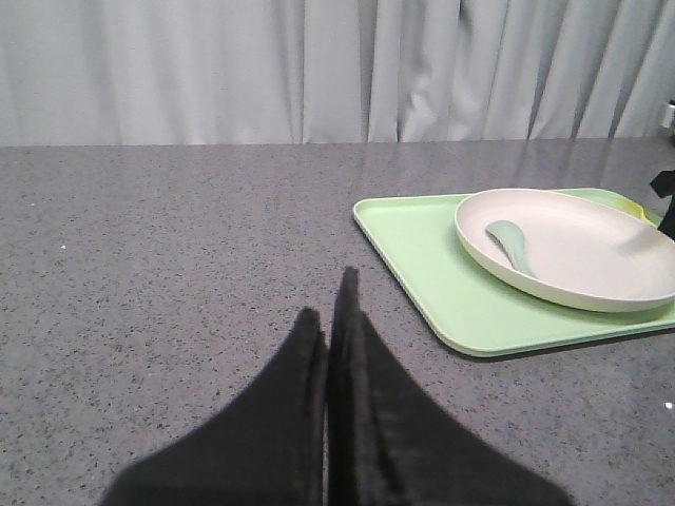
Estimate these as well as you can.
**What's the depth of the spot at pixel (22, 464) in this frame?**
Depth: 0.287 meters.

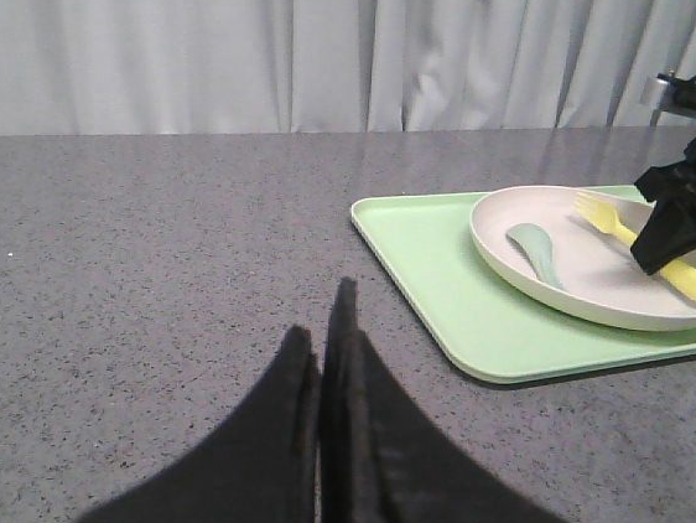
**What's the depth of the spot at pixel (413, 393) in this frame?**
Depth: 0.387 meters.

